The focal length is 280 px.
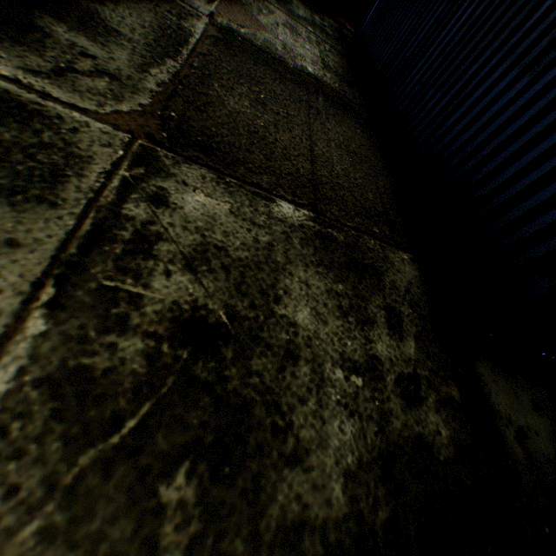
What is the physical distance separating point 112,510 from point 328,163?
4.69 m

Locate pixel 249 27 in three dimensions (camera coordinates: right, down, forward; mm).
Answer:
(-650, -5772, 6402)

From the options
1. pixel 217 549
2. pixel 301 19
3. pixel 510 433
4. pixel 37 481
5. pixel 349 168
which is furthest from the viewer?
pixel 301 19

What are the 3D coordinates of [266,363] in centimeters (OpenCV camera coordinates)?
(-9, 68, 219)

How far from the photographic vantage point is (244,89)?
459cm

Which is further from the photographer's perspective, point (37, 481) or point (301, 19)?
point (301, 19)

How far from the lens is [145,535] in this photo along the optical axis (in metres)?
1.40

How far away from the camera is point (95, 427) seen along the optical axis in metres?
1.53

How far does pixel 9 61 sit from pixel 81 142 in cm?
112

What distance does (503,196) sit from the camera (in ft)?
11.4

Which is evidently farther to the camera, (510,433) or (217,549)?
(510,433)

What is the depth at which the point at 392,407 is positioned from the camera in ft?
8.29

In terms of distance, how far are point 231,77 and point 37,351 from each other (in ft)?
15.8

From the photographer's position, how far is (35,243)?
74.3 inches

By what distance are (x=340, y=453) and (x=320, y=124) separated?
17.3 ft

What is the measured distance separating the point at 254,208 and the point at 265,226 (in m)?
0.25

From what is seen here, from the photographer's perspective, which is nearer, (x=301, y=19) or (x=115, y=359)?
(x=115, y=359)

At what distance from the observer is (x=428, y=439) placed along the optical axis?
253cm

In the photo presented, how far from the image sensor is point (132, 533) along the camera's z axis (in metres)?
1.38

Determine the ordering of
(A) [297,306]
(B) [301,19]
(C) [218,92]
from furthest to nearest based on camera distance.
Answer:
1. (B) [301,19]
2. (C) [218,92]
3. (A) [297,306]

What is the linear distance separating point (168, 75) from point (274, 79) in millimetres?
2467

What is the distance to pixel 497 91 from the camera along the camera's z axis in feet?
13.3

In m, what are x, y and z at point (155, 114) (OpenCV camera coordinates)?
(-1.41, -1.88, 3.19)
